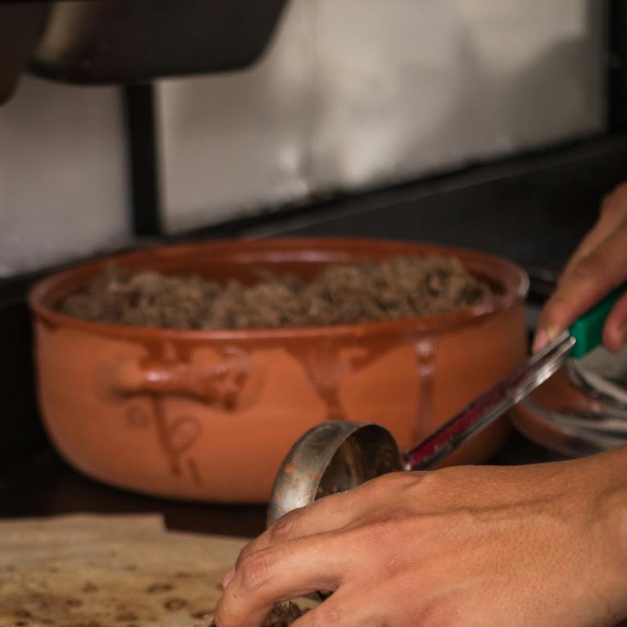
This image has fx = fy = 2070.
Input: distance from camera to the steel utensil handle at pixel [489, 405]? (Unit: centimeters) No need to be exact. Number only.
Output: 105
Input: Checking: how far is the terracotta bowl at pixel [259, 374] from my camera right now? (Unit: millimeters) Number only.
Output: 1098
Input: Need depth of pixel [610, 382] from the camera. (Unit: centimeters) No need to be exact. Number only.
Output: 124
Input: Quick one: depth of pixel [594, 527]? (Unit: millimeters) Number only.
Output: 824
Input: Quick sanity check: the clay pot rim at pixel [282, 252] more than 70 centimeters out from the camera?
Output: yes
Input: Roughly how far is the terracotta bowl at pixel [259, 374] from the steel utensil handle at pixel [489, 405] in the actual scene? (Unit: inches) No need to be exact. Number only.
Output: 5
